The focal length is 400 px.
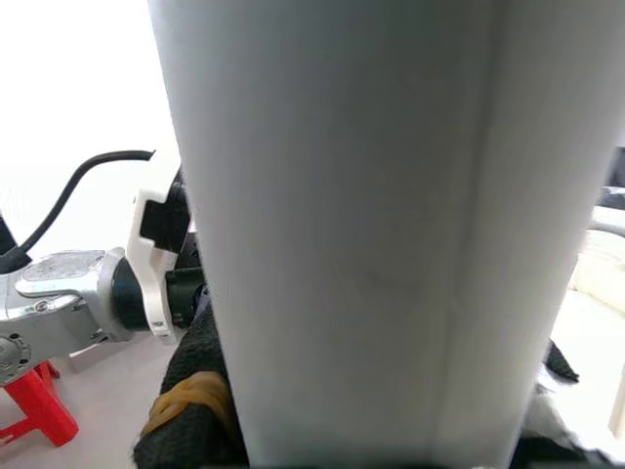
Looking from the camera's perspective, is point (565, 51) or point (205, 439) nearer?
point (565, 51)

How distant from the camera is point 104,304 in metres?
0.22

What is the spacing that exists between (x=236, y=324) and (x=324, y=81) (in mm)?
38

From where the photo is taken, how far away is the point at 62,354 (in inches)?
8.95

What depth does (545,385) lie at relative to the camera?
0.07 m

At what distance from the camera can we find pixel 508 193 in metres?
0.04

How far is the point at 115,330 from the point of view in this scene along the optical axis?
0.740 ft

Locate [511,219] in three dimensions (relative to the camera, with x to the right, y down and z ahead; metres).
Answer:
(0.023, -0.001, 0.045)

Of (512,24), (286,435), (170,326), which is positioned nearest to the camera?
(512,24)

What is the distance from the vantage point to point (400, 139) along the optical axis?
4.2 cm

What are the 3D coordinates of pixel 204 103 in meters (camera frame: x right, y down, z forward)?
(-0.013, -0.016, 0.047)

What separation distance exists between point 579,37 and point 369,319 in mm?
38

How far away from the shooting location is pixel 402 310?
5.0cm

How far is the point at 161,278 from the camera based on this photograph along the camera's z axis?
0.632 feet

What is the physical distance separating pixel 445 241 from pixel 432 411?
1.10 inches

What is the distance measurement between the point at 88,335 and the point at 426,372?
0.756ft

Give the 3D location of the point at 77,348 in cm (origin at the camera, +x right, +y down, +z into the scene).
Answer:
(-13.9, 6.8, 22.9)

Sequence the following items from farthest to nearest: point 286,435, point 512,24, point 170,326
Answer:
point 170,326
point 286,435
point 512,24

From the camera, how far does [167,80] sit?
5.4 cm

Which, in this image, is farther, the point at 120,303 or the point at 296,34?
the point at 120,303

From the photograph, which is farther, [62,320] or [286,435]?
[62,320]

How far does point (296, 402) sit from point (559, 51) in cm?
5.6

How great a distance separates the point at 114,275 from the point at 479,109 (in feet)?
0.74
